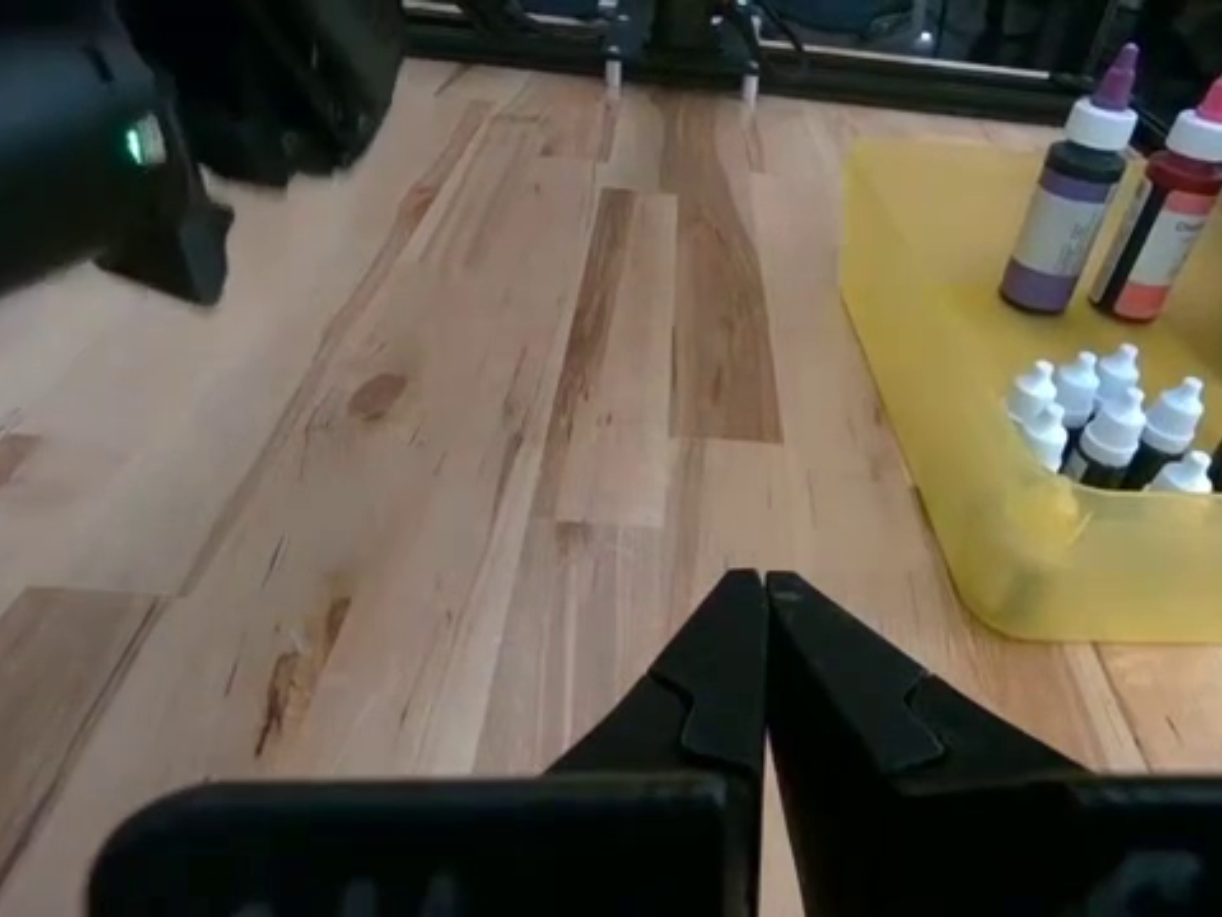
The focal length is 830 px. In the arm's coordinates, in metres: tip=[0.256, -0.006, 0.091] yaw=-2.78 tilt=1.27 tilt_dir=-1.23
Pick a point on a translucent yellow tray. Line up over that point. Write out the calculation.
Translucent yellow tray: at (1080, 564)
Going straight down, the gripper lands: below the picture
Gap right in the picture ≈ 0.105 m
Gap up in the picture ≈ 0.088 m
Picture right, in the arm's axes = (cos(yaw), sin(yaw)) = (cos(-2.78), sin(-2.78)) = (-0.935, -0.354)
Picture up, in the arm's axes = (-sin(yaw), cos(yaw)) = (0.354, -0.935)
Move = gap right × picture right + gap up × picture up = 0.105 × (-0.935, -0.354) + 0.088 × (0.354, -0.935) = (-0.067, -0.119) m
Goal = tip + move = (0.256, -0.006) + (-0.067, -0.119) = (0.189, -0.125) m
Distance to move = √((-0.067)² + (-0.119)²) = 0.137 m
Lined up to begin with (within 0.02 m)? 0.137 ≥ 0.02, so no
